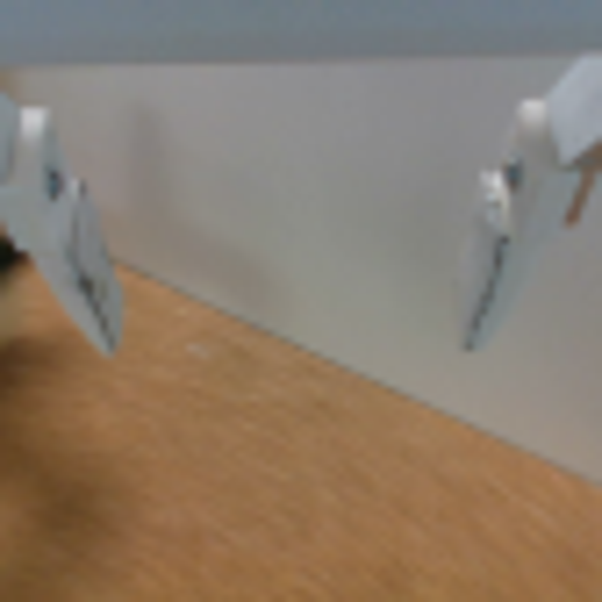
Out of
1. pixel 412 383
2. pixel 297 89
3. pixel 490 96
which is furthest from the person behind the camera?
pixel 412 383

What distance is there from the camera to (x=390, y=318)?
445mm

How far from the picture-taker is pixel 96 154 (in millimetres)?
481

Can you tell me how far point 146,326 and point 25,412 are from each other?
89 millimetres

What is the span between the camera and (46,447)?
0.401m

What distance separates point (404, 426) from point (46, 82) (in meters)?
0.305

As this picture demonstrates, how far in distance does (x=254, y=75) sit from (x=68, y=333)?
18.8cm

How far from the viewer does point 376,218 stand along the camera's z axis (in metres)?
0.422

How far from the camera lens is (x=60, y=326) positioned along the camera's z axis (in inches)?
17.96

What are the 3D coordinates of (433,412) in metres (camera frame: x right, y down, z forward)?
(0.075, 0.066, 0.451)

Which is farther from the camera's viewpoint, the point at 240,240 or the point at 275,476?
the point at 240,240

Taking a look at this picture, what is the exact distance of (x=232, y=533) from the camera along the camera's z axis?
381 millimetres

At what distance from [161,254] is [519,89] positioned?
0.246 metres

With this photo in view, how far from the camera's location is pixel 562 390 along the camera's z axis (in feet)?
1.383

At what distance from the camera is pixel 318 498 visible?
40.1 centimetres

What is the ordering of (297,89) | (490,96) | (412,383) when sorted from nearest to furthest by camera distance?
(490,96), (297,89), (412,383)

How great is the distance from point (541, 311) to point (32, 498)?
28.1cm

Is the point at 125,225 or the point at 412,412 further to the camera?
the point at 125,225

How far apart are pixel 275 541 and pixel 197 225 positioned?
200mm

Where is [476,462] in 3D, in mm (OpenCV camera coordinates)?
(96, 92, 432)

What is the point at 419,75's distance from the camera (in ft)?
1.250

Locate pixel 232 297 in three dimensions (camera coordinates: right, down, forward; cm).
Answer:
(-4.8, -0.3, 48.5)

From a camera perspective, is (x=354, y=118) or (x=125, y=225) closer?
(x=354, y=118)
